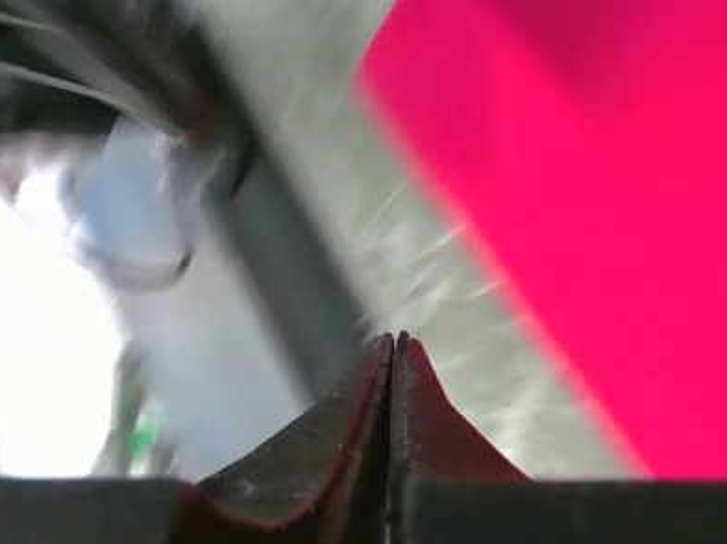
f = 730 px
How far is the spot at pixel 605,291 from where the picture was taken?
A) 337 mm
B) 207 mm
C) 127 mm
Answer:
B)
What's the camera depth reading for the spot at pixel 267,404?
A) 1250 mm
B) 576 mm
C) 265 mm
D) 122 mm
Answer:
B)
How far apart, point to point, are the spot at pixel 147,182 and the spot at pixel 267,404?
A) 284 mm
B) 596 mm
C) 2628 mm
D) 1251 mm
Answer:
A)
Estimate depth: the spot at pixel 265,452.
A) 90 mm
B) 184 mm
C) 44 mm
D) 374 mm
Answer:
A)
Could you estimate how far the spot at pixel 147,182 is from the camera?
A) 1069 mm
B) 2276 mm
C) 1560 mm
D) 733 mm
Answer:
D)
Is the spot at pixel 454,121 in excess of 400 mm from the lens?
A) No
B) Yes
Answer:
A)
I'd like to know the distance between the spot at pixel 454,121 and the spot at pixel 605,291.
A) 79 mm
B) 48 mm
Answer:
A)
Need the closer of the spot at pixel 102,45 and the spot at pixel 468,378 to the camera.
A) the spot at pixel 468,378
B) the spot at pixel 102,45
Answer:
B)
